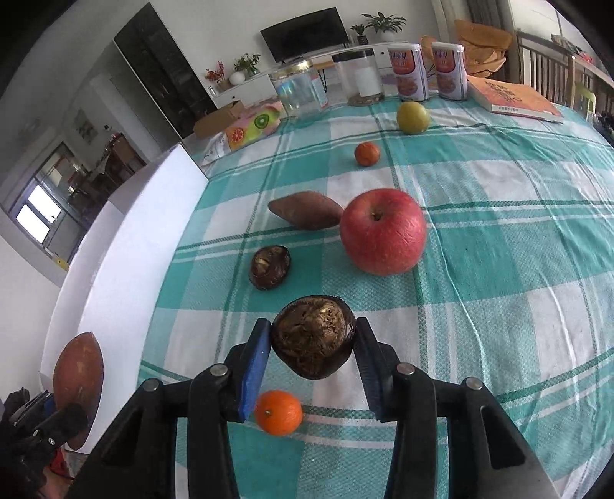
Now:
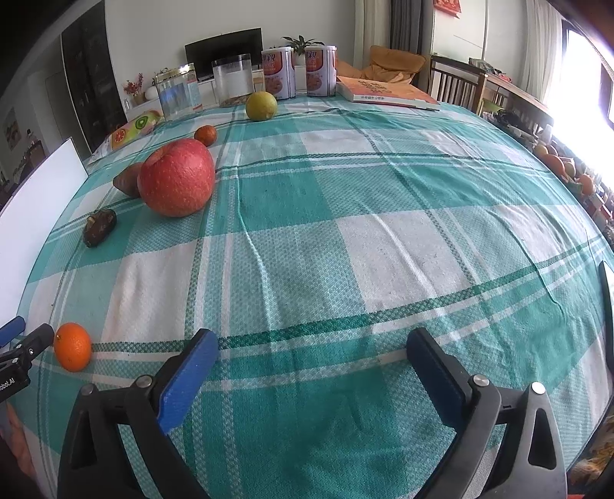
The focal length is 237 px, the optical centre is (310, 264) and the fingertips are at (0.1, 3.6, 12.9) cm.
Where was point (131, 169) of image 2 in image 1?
[303, 202]
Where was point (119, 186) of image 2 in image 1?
[282, 215]
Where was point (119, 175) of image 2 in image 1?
[280, 202]
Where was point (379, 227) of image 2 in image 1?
[553, 302]
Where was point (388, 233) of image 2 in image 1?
[558, 309]
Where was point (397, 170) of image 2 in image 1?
[559, 228]
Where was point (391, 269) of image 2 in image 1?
[557, 345]
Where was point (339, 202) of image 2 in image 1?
[526, 271]
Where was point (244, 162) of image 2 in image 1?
[430, 202]
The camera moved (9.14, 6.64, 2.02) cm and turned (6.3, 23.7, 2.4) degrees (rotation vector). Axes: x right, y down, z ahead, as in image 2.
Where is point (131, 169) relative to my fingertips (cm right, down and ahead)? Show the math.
Same point in image 1: (303, 202)
Lens distortion: too large to triangulate
Estimated depth: about 18.2 cm
Right of the camera: about -19.0 cm
Down from the camera: about -10.0 cm
From the fingertips = (right, down, depth) - fingertips = (-19.0, -10.0, 18.2) - (0.1, 3.6, 12.9) = (-19.1, -13.6, 5.3) cm
Is that point where the fingertips would close? no
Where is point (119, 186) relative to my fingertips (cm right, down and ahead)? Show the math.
Same point in image 1: (282, 215)
Lens distortion: too large to triangulate
Estimated depth: about 19.0 cm
Right of the camera: about -21.5 cm
Down from the camera: about -8.7 cm
From the fingertips = (right, down, depth) - fingertips = (-21.5, -8.7, 19.0) - (0.1, 3.6, 12.9) = (-21.6, -12.3, 6.1) cm
Is that point where the fingertips would close? no
